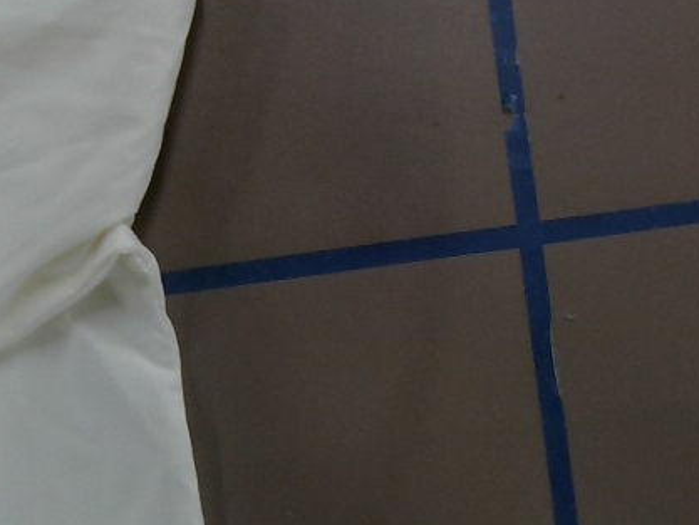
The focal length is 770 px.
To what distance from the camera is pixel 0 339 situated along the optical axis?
1.052 ft

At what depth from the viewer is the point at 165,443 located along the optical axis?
0.320 metres

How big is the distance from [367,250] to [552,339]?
8.6 centimetres

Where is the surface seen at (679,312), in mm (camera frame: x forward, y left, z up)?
(323, -140, -21)

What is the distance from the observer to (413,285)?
0.326 meters

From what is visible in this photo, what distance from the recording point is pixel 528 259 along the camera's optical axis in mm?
325

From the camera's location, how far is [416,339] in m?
0.326

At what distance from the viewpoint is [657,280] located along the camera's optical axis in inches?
12.73

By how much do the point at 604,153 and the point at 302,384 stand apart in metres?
0.161

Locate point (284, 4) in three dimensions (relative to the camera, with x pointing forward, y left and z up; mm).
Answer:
(330, 28, 110)

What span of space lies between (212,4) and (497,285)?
0.170 m

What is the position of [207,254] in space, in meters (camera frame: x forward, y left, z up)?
(0.330, 0.060, 0.004)

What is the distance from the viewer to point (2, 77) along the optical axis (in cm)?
33.3

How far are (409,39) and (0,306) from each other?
7.92 inches

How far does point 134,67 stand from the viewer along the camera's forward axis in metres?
0.328

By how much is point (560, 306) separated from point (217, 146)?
16.0 cm

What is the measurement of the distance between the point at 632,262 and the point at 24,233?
255 millimetres

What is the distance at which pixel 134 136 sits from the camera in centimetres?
32.7
